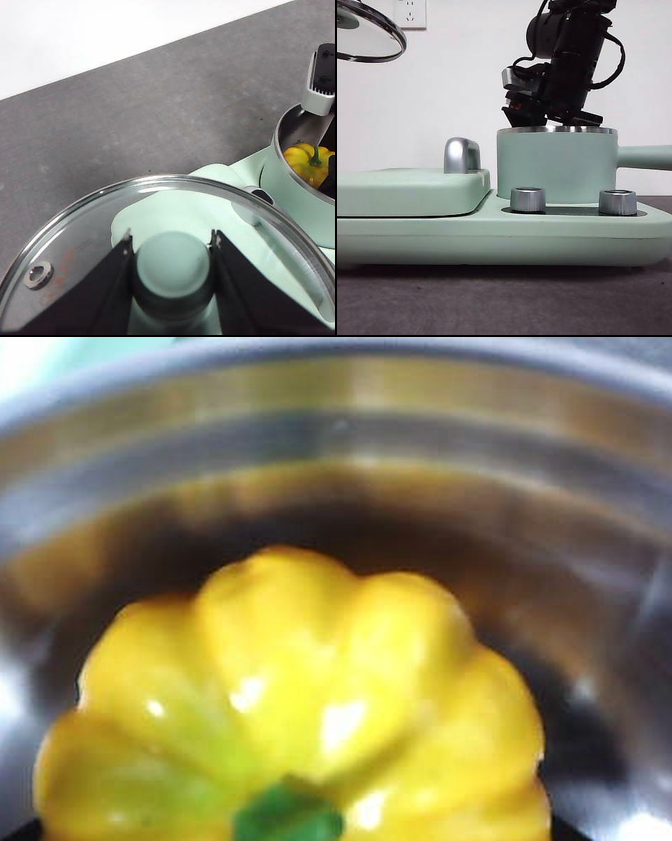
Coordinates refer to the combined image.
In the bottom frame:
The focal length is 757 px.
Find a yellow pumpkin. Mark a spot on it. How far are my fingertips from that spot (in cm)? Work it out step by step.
Where the fingertips would meet: pixel (296, 838), depth ≈ 12.3 cm
Yellow pumpkin: pixel (295, 811), depth ≈ 9.7 cm
Forward = object depth - fingertip depth = 9.7 - 12.3 = -2.6 cm
Right of the fingertips ≈ 0.0 cm
Down from the fingertips ≈ -1.0 cm
Total distance = sqrt(forward^2 + right^2 + down^2) = sqrt((-2.6)^2 + 0.0^2 + (-1.0)^2) = 2.8 cm
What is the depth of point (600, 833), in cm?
14.2
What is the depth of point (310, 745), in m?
0.099
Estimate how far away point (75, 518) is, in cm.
11.3
